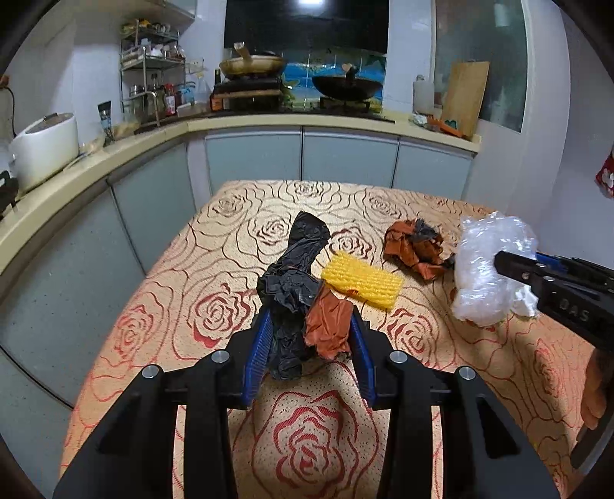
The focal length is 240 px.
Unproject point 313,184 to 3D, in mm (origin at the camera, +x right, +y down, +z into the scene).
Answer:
(12, -135, 436)

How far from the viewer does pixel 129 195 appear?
0.46 metres

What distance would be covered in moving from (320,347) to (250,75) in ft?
3.47

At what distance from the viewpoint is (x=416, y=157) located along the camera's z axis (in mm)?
794

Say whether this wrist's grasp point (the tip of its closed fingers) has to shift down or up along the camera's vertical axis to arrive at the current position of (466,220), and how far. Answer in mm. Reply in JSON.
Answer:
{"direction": "up", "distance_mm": 67}

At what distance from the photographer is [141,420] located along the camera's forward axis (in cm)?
4.2

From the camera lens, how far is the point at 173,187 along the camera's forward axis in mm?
695

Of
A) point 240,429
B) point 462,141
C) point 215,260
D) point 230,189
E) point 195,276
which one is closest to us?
point 240,429

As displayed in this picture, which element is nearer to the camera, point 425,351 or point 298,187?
point 425,351

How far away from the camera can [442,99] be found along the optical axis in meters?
0.92

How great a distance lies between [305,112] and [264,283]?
84.9 cm

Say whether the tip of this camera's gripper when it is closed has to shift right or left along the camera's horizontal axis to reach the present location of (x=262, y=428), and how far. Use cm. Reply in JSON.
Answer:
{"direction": "left", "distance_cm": 2.9}

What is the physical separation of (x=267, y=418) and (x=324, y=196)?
1.151 feet

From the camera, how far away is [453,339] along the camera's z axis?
0.18 metres

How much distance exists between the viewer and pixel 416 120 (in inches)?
42.15

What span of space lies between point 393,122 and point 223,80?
0.86m

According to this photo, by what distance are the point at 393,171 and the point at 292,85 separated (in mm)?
772

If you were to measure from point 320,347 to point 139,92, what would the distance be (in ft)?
3.90

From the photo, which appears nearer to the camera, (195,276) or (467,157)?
(195,276)

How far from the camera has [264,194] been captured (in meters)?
0.41

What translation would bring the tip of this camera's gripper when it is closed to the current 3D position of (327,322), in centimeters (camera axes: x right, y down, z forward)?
(0.9, -0.7, -3.5)

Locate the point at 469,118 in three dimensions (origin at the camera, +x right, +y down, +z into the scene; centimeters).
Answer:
(69.1, -58.1, 69.7)

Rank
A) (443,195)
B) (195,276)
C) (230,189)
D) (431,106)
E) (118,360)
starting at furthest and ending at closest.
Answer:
(431,106) > (443,195) > (230,189) > (195,276) > (118,360)

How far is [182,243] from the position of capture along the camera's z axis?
0.935 ft

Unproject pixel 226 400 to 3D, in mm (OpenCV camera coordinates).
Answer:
(-25, 46, 61)

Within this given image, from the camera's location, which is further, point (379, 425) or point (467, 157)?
point (467, 157)

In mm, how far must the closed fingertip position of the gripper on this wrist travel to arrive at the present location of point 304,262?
36
